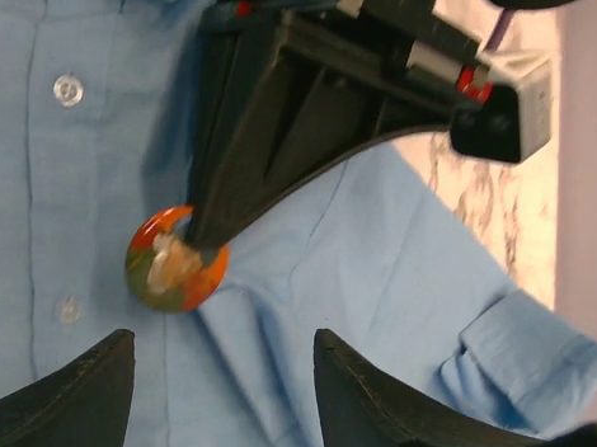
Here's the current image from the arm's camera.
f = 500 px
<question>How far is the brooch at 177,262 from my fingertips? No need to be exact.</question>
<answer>That's about 5cm.</answer>
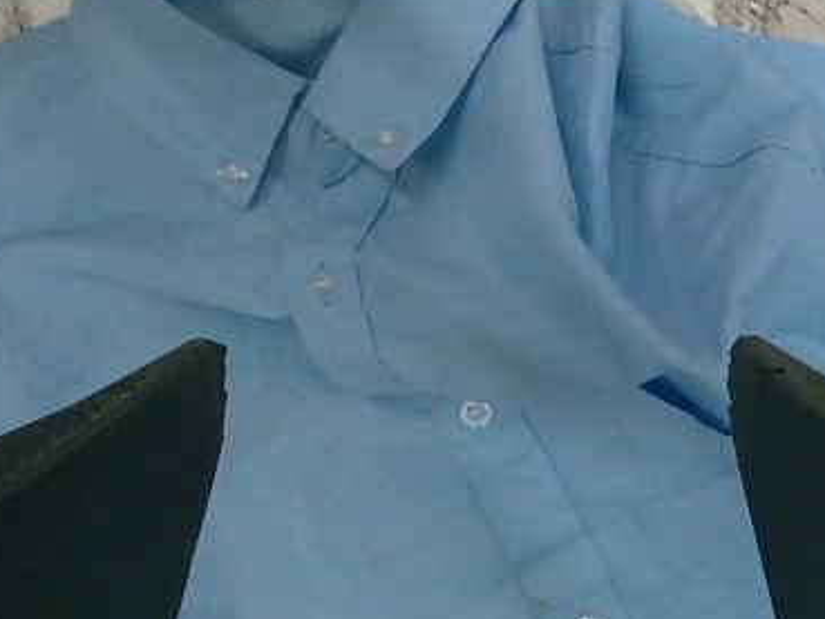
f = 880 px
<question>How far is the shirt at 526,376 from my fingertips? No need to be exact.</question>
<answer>That's about 9cm.</answer>
